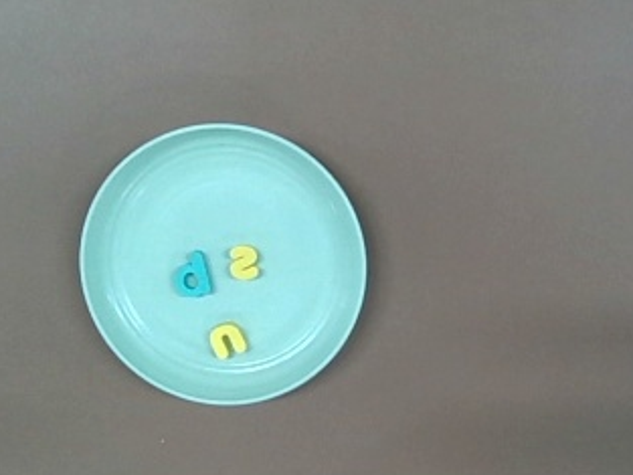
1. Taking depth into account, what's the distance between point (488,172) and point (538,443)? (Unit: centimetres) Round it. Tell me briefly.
Roughly 21cm.
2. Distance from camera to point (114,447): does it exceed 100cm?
no
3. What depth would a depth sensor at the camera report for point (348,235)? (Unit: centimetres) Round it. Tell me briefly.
That's 55cm.
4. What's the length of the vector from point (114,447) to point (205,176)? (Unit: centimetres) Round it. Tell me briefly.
Estimated: 22cm.
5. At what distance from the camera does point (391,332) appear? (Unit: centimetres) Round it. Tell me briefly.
It's about 57cm away.
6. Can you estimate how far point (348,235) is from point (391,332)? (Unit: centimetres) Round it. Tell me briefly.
Roughly 8cm in a straight line.
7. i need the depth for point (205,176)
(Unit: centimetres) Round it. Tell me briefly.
I'd estimate 55cm.
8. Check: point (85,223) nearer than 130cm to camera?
yes
